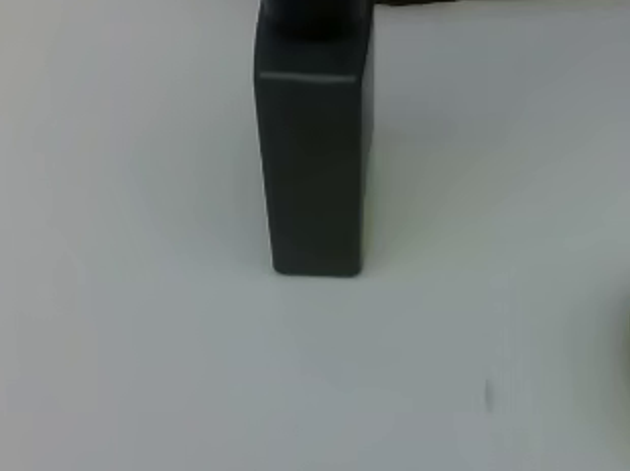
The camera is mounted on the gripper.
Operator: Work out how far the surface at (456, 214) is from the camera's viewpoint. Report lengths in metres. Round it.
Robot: 0.47
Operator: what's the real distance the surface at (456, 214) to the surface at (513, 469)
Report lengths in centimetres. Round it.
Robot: 11
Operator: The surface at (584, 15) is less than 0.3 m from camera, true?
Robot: no
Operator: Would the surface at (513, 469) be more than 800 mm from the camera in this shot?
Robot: no
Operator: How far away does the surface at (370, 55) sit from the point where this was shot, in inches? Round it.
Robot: 15
